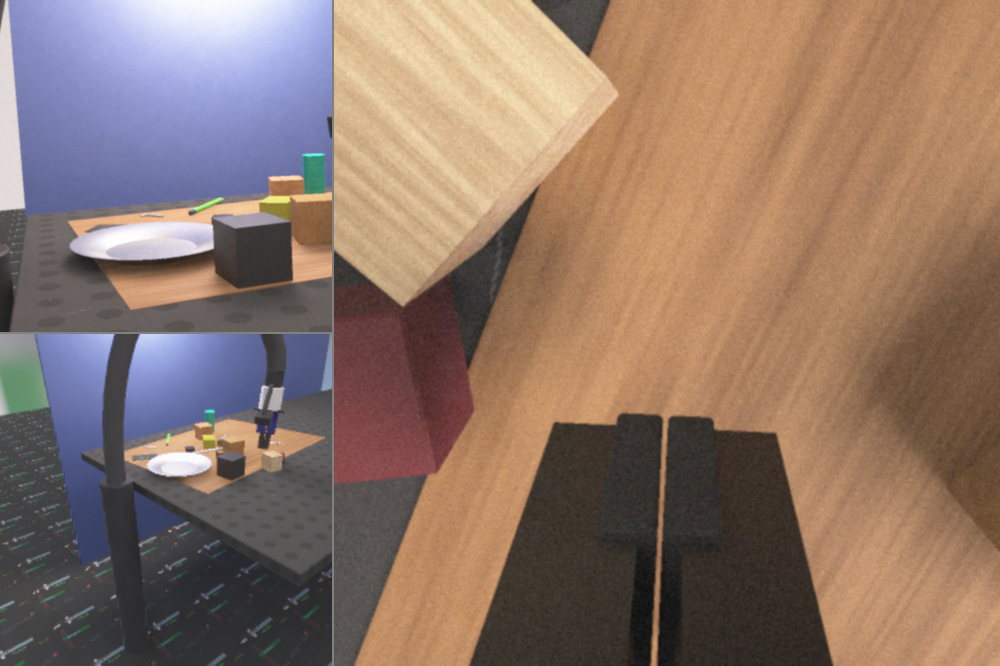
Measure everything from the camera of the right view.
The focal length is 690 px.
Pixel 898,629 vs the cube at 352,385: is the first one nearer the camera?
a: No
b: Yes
a
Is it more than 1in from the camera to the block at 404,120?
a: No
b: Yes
b
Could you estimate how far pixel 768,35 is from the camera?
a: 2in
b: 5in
b
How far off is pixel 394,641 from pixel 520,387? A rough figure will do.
3in
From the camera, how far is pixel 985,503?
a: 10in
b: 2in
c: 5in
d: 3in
c
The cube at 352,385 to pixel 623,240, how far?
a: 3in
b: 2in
b
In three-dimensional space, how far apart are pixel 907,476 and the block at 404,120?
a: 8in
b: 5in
b
